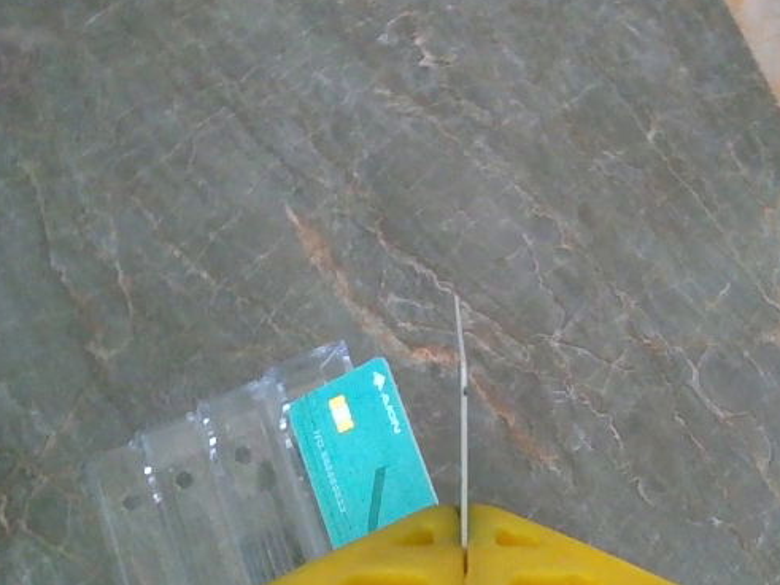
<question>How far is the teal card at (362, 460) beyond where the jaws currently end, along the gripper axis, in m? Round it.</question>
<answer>0.08 metres.</answer>
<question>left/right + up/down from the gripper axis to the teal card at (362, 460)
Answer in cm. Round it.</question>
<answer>3 centimetres left / 5 centimetres down.</answer>
